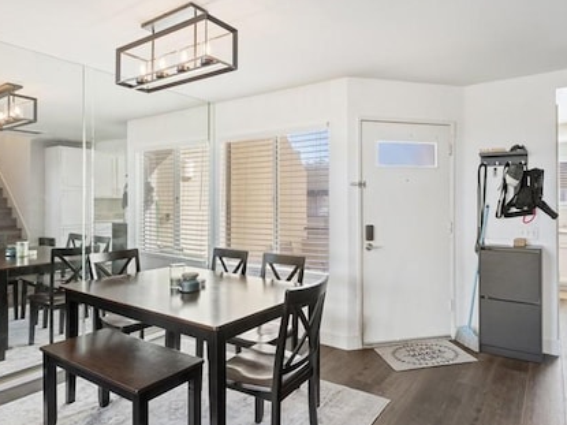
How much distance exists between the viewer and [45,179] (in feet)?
12.5

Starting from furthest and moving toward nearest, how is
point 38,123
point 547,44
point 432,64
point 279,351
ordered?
point 38,123 > point 432,64 > point 547,44 > point 279,351

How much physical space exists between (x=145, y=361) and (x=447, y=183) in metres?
3.09

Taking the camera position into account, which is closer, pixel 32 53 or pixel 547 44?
pixel 547 44

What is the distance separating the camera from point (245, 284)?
2.72m

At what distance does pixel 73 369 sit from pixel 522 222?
3687 mm

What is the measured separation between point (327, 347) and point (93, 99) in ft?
10.9

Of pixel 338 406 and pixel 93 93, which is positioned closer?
pixel 338 406

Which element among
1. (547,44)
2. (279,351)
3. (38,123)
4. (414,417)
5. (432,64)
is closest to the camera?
(279,351)

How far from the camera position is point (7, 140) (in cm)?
348

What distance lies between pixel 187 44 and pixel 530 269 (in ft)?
11.0

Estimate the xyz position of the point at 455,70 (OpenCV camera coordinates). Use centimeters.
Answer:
(157, -128, 330)

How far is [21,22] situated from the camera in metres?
2.88

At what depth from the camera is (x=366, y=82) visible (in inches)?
142

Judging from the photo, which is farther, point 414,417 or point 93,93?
point 93,93

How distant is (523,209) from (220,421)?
10.3 ft

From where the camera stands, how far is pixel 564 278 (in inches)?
210

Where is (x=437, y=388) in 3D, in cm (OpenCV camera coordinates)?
(116, 131, 261)

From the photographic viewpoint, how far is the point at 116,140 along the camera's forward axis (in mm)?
4572

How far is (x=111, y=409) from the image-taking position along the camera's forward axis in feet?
8.45

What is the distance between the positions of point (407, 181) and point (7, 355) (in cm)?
382

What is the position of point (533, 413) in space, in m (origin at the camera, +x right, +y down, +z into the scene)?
(1.65, 1.32, 2.21)

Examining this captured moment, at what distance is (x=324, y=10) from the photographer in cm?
243
